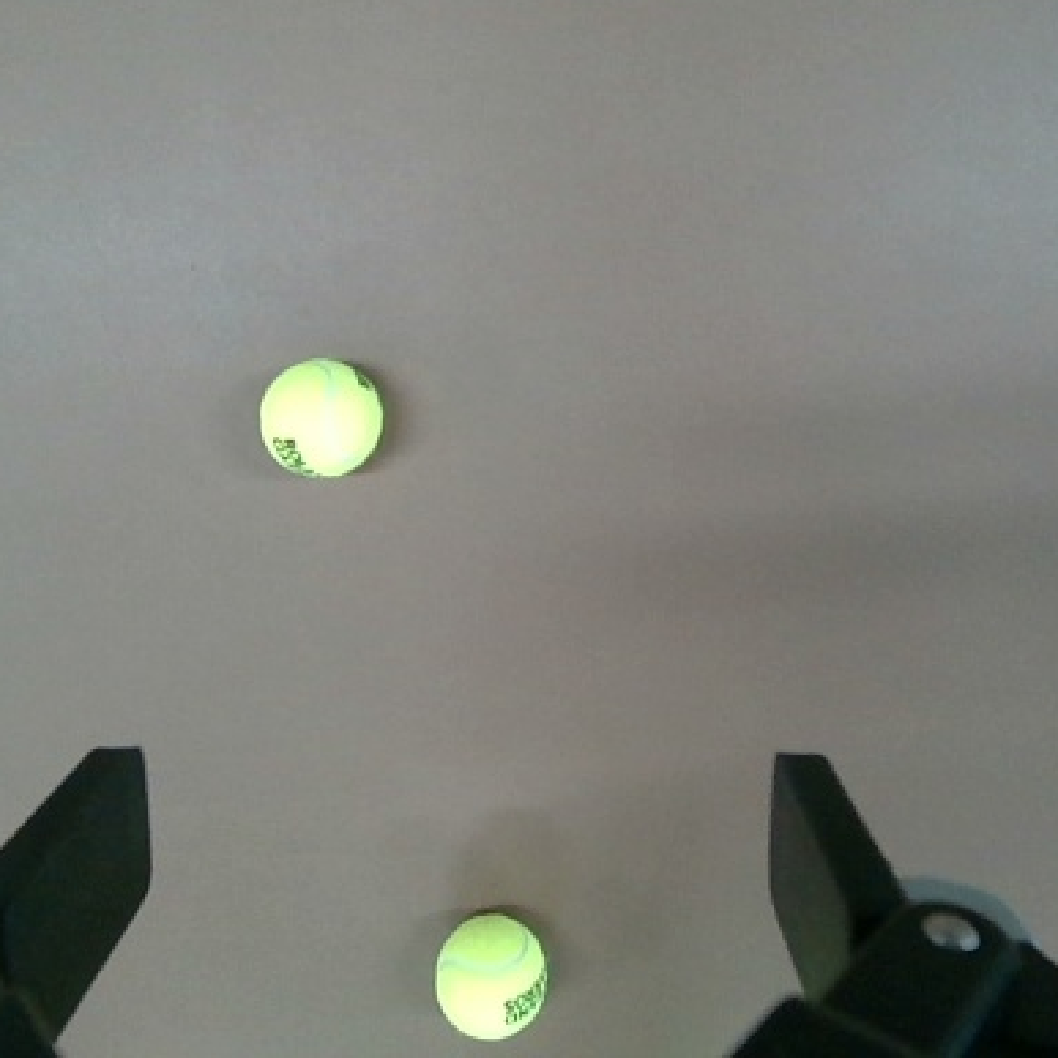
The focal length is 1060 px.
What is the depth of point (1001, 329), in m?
0.642
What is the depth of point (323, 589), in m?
0.653
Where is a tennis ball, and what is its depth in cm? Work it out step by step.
Location: (490, 960)
Endpoints: (436, 977), (545, 977)
Apparent size = 545 - 436 = 109 px
Actual size ≈ 6.5 cm
Distance = focal length × actual size / apparent size = 1060 × 6.5 / 109 = 63.2 cm
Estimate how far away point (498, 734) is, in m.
0.663
